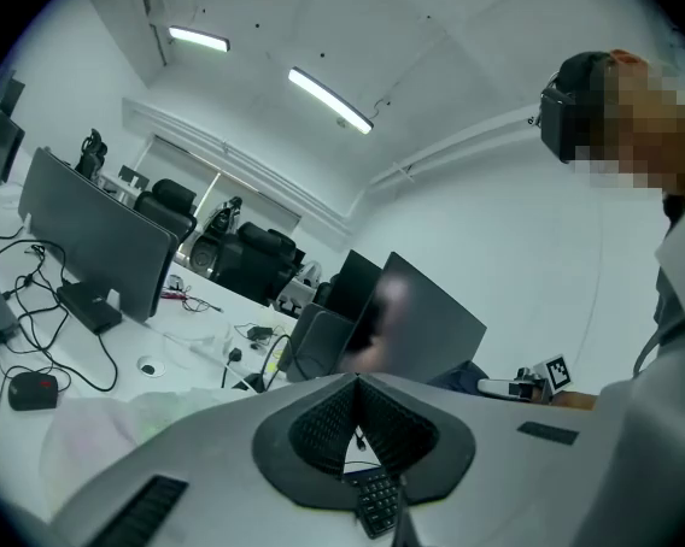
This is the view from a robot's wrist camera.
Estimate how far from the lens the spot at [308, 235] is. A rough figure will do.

350 cm

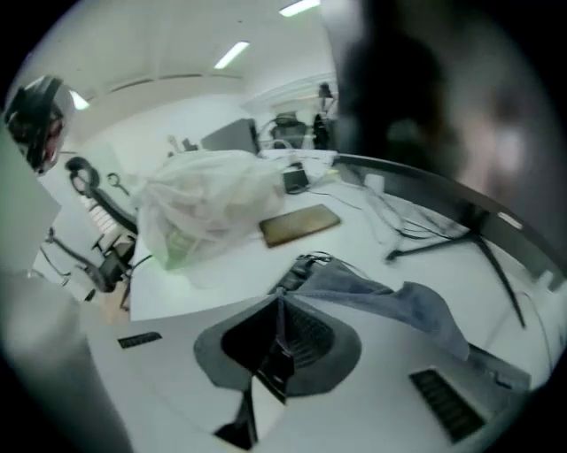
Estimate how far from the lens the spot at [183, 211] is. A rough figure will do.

18 cm

